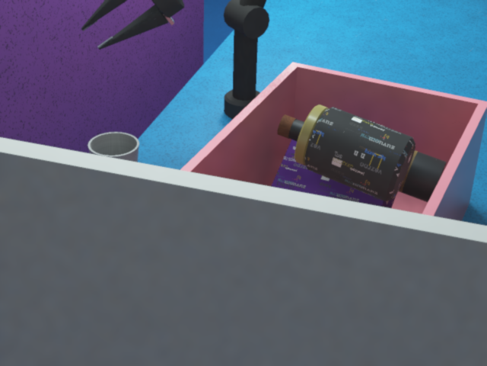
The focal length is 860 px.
Q: Given 72 cm, is the jar at (x=354, y=152) nearer the camera than that?
A: no
Q: How far is point (x=234, y=129) from where the picture was taken? [centimetres] Number only.
A: 113
Q: the depth at point (x=455, y=204)? [centimetres] Number only.
A: 114
Q: dist point (x=97, y=150) to the jar at (x=354, y=152)? [centimetres] Number only.
A: 40
